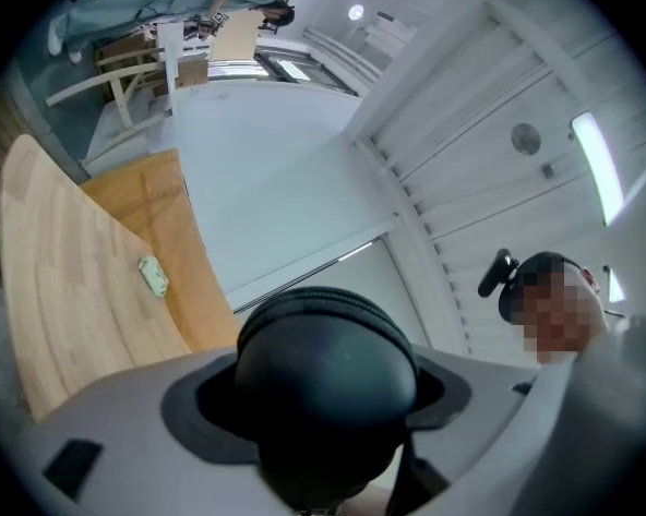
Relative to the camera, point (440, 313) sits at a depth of 1.53 m.
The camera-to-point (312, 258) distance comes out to 1.09 m.
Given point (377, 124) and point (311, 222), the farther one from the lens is point (377, 124).
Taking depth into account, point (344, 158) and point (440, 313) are 1.95 m apart.
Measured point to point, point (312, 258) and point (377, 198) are 1.01 m apart.
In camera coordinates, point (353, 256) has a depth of 1.48 m.
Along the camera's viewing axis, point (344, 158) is 1.55 m out.
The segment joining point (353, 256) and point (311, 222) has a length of 0.53 m.
